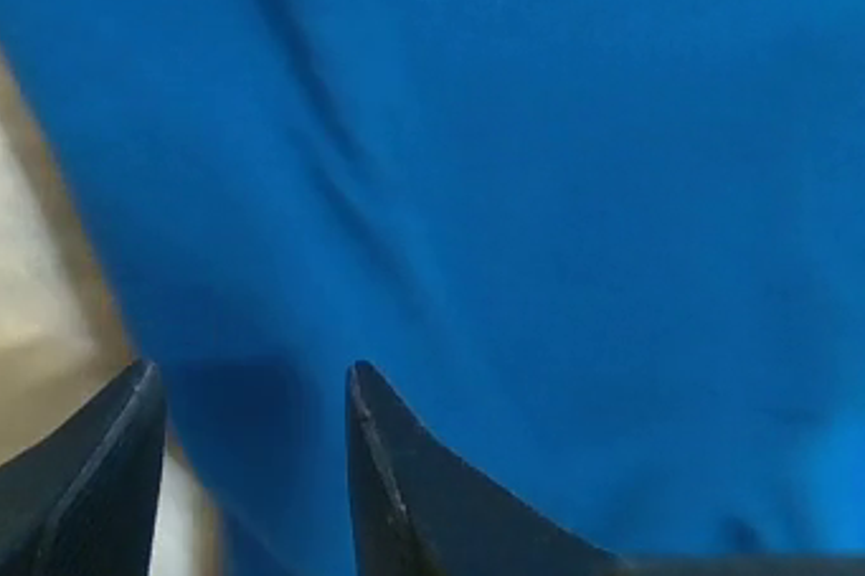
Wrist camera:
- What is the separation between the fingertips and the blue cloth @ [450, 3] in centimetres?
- roughly 9.1 cm
